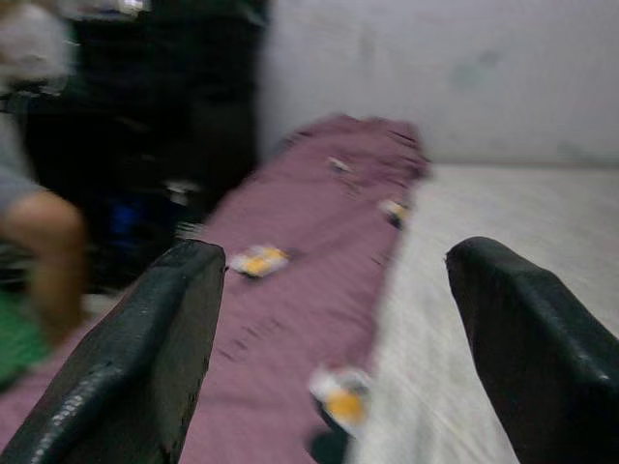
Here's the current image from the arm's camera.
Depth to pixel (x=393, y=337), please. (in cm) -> 52.2 centimeters from the camera.
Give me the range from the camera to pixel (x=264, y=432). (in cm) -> 38.0 centimeters.
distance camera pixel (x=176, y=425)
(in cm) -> Maybe 7.0 centimeters.
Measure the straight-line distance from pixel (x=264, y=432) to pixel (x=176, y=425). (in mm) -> About 350 millimeters.
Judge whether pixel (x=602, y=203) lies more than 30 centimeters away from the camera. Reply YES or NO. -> YES.
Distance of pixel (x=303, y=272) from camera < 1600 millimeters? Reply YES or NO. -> YES.
